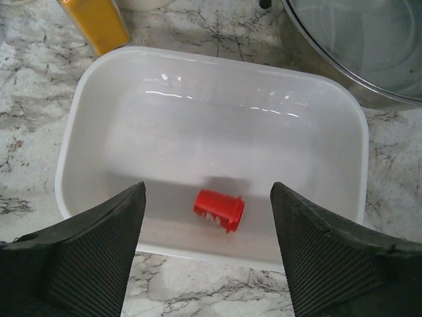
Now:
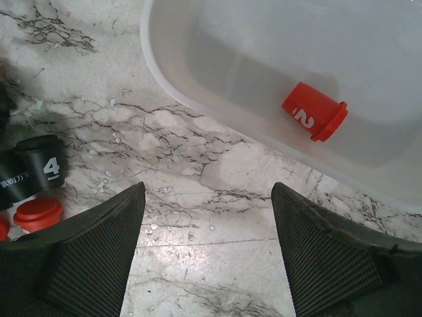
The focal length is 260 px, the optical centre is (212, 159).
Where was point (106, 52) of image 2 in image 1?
[42, 208]
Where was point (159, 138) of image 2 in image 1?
hidden
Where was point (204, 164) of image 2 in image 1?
[148, 280]
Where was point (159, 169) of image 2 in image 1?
hidden
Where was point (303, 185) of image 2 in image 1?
[240, 269]
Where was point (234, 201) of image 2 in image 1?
[184, 306]
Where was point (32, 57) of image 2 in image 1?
out of view
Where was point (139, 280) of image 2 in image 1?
out of view
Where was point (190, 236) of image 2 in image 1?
out of view
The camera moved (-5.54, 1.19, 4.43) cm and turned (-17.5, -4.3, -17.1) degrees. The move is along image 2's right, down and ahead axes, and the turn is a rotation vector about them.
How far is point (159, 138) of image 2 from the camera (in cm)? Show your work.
Same point in image 1: hidden, so can't triangulate
Depth ≈ 23.1 cm
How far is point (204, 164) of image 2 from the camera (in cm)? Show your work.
Same point in image 1: (148, 280)
Lens distortion: small
Corrected for the turn = (148, 280) rotated by (17.5, 4.3, 17.1) degrees = (154, 174)
Shift in x = 154 - 204 = -50 px
Pixels from centre = 154 - 212 = -58 px
Depth = (focal length × move right - pixels from centre × move ahead) / shift = (260 × (-5.54) - (-58) × 4.43) / (-50) = (-1440.4 - (-256.94)) / (-50) = -1183.46 / (-50) = 23.7 cm
